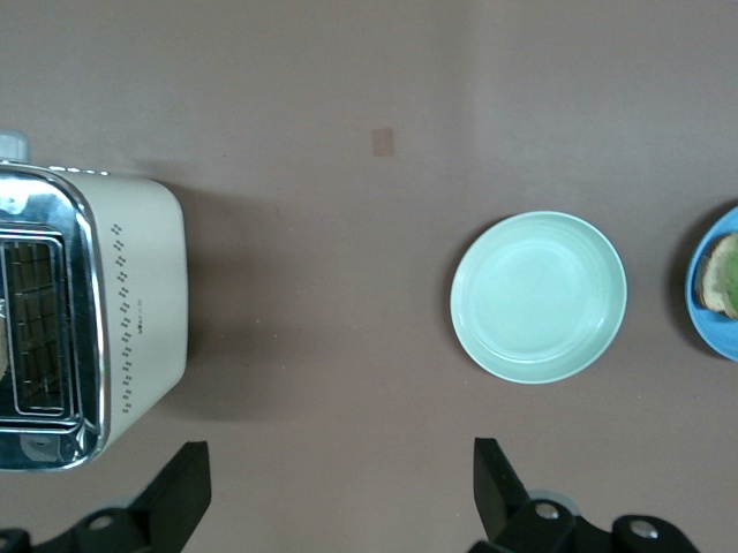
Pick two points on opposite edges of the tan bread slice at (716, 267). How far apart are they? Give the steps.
True span ≈ 8.0 cm
Endpoints: (716, 241), (716, 311)
Span in the image = 311 − 241 = 70 px
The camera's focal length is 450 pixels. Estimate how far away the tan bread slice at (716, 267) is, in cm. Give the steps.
Depth = focal length × true span ÷ span in the image = 450 × 8.0 ÷ 70 = 51.4 cm
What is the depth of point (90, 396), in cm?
35.4
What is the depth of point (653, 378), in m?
0.54
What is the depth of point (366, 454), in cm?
55.8
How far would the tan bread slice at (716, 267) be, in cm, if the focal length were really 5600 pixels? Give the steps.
Depth = focal length × true span ÷ span in the image = 5600 × 8.0 ÷ 70 = 640.0 cm
